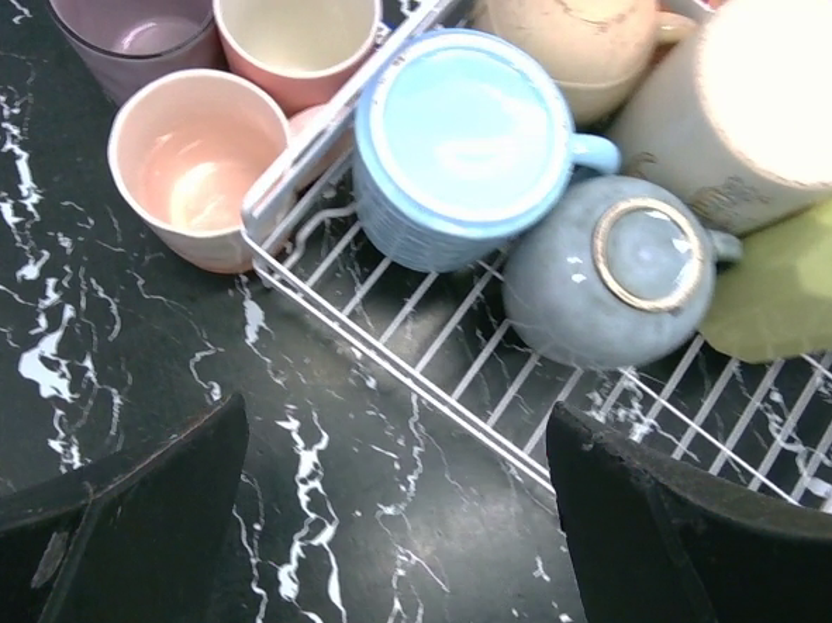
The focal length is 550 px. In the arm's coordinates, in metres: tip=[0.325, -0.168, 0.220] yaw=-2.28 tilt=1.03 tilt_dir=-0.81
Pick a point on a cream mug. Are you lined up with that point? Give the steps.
Cream mug: pixel (613, 35)
Spot straight below the gripper: (347, 420)
Error right in the picture ≈ 0.115 m
Error up in the picture ≈ 0.181 m
Picture right, in the arm's axes = (cos(yaw), sin(yaw)) = (cos(-2.28), sin(-2.28)) = (-0.651, -0.759)
Picture up, in the arm's axes = (-sin(yaw), cos(yaw)) = (0.759, -0.651)
Move = error right * picture right + error up * picture up = 0.115 * (-0.651, -0.759) + 0.181 * (0.759, -0.651) = (0.063, -0.205) m
Target = tip + move = (0.325, -0.168) + (0.063, -0.205) = (0.388, -0.373) m
Length of the move = sqrt(0.063^2 + (-0.205)^2) = 0.214 m
Lined up (within 0.02 m)? 0.214 >= 0.02, so no
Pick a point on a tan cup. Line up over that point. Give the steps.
Tan cup: pixel (196, 137)
Spot straight below the gripper: (347, 420)
Error right in the picture ≈ -0.090 m
Error up in the picture ≈ 0.154 m
Picture right, in the arm's axes = (cos(yaw), sin(yaw)) = (cos(-2.28), sin(-2.28)) = (-0.651, -0.759)
Picture up, in the arm's axes = (-sin(yaw), cos(yaw)) = (0.759, -0.651)
Move = error right * picture right + error up * picture up = -0.090 * (-0.651, -0.759) + 0.154 * (0.759, -0.651) = (0.175, -0.032) m
Target = tip + move = (0.325, -0.168) + (0.175, -0.032) = (0.500, -0.200) m
Length of the move = sqrt(0.175^2 + (-0.032)^2) = 0.178 m
Lined up before moving (within 0.02 m)? 0.178 >= 0.02, so no
